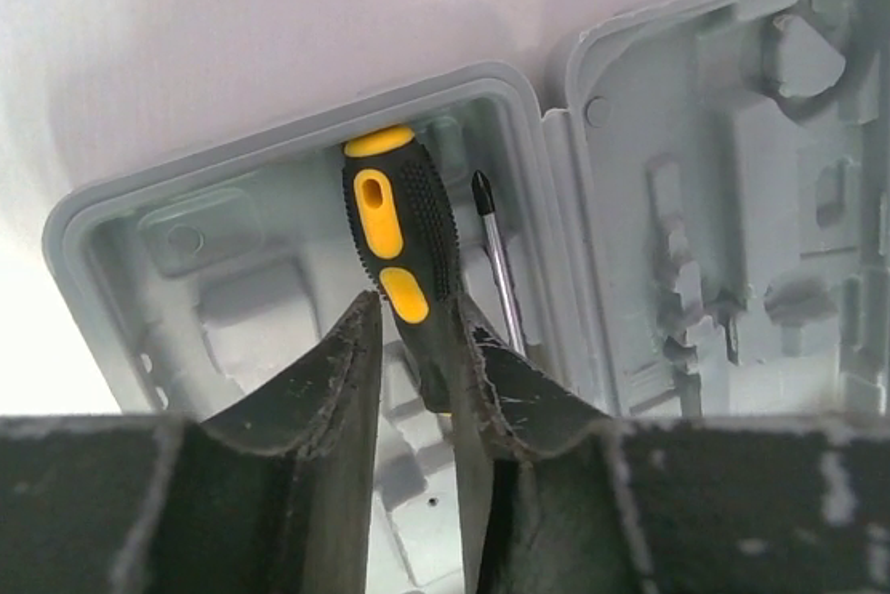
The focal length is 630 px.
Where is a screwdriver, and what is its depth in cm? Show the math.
Location: (394, 191)
Endpoints: (375, 283), (459, 256)
Span in the image = sqrt((459 - 375)**2 + (283 - 256)**2) = 88 px
Physical span ~ 2.2 cm
Distance = focal length * physical span / span in the image = 630 * 2.2 / 88 = 15.8 cm
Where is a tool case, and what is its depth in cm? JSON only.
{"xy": [703, 183], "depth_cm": 19.1}
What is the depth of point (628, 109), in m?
0.18
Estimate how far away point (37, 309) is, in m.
0.16
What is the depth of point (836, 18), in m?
0.19
